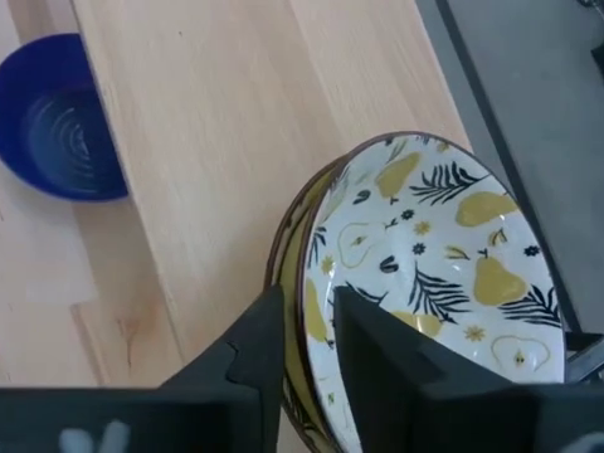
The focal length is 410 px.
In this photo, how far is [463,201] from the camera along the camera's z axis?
0.528 ft

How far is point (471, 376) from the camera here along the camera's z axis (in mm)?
63

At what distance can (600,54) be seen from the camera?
79.36 inches

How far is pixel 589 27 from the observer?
204.5 centimetres

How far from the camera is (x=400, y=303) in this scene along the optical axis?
163 millimetres

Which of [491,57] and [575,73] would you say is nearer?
[491,57]

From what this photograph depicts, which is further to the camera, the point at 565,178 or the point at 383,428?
the point at 565,178

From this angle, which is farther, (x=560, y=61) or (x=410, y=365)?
(x=560, y=61)

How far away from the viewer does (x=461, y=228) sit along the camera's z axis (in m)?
0.16

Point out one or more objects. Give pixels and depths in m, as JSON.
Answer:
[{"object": "pear-patterned bowl", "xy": [438, 271], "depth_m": 0.167}]

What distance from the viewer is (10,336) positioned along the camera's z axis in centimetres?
24.7

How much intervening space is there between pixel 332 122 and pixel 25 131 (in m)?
0.21

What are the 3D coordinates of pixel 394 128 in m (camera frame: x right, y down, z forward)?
(0.048, -0.051, 0.220)

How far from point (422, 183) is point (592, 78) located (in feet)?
7.55

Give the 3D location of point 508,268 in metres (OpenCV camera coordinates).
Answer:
(0.079, 0.016, 0.163)

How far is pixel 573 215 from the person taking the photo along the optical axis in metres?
1.73

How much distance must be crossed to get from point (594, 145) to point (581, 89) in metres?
0.26

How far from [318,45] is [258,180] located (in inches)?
3.29
